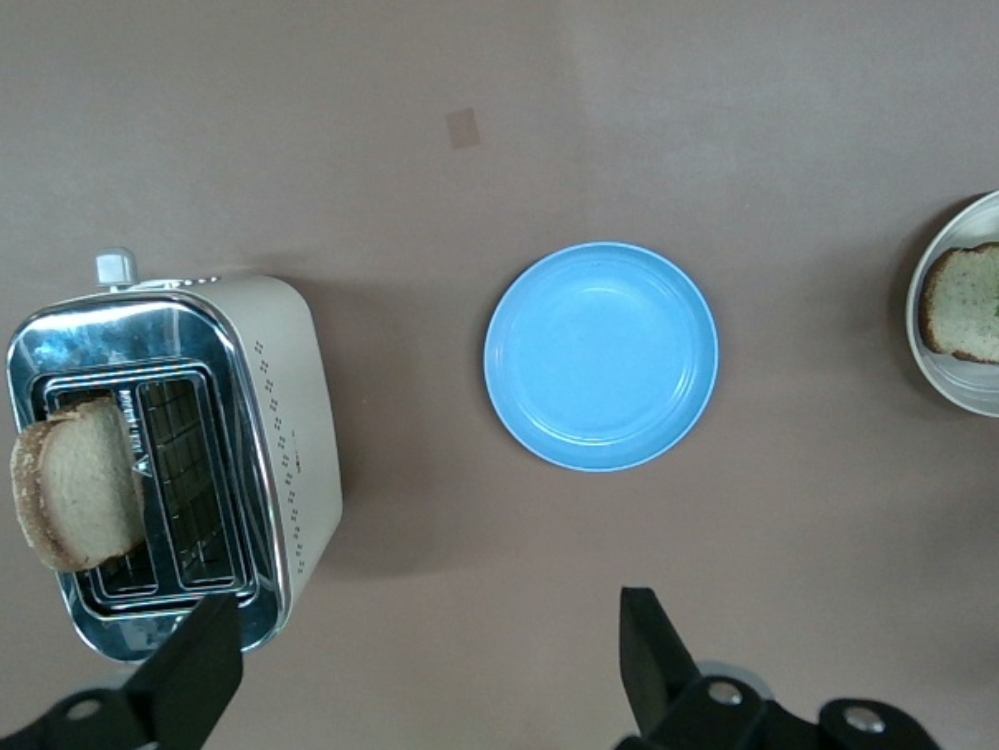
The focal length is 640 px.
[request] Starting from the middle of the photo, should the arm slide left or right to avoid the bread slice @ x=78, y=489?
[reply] right
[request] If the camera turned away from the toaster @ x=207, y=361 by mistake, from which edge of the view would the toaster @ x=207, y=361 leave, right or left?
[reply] left
